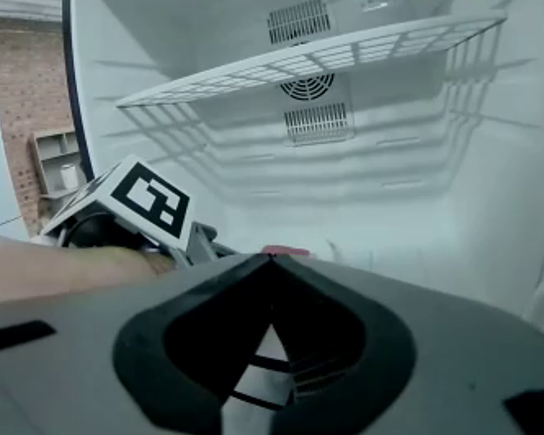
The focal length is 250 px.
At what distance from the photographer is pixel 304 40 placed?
27.1 centimetres

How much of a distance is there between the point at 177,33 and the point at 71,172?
97.62 inches

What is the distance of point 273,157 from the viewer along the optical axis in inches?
14.51

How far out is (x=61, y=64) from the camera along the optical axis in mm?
1869

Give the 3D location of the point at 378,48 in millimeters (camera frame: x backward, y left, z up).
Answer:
(-159, -90, 132)

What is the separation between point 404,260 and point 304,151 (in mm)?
199

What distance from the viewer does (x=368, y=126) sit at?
0.303 metres

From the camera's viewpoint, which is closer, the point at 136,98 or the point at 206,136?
the point at 136,98

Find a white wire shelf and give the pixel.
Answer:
(309, 71)

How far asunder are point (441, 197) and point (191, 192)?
353 mm

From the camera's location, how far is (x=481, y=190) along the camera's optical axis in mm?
201

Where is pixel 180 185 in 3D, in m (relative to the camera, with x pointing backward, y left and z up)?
(-0.332, 0.127, 0.040)

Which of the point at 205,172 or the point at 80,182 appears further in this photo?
the point at 80,182

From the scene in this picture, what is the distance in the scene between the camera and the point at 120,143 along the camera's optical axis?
0.780 feet

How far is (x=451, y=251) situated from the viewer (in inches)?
11.04

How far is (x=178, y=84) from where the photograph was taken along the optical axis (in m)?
0.188

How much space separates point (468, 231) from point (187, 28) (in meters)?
0.475

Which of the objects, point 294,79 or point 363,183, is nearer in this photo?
point 294,79
